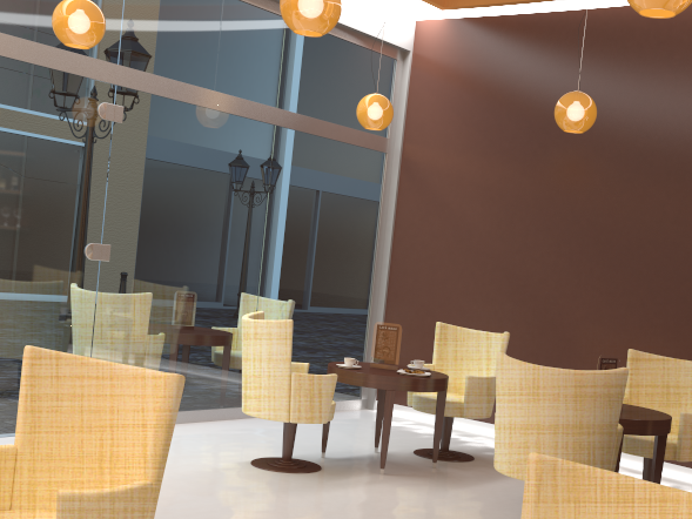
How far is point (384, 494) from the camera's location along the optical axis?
21.1ft

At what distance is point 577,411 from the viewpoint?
17.7 feet

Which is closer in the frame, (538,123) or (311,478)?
(311,478)

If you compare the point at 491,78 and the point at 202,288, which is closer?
the point at 202,288

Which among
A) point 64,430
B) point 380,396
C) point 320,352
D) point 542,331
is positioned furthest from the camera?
point 320,352

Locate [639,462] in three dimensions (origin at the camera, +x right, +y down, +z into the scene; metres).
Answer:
(2.42, 1.67, 8.35)

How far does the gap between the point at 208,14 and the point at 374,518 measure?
4328 millimetres

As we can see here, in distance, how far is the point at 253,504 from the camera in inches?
232

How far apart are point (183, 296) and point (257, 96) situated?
5.83 feet

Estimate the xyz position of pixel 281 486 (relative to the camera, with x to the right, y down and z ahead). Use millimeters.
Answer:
(-398, 1403, 6414)

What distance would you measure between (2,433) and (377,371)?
8.39 feet

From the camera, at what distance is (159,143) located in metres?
8.00

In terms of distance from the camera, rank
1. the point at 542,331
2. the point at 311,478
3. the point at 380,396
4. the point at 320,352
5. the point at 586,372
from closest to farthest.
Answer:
1. the point at 586,372
2. the point at 311,478
3. the point at 380,396
4. the point at 542,331
5. the point at 320,352

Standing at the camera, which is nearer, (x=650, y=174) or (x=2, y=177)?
(x=2, y=177)

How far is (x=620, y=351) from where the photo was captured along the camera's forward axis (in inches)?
333

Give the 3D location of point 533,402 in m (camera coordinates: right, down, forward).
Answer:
(1.00, 0.76, 5.46)

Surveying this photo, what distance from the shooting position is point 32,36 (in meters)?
7.13

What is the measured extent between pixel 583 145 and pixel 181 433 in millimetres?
4112

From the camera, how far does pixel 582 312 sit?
8744mm

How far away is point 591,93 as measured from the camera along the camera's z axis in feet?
29.1

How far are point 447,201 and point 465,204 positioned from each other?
0.22 m

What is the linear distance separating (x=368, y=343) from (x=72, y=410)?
6.52 meters

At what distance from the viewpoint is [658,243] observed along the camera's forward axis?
27.2 ft
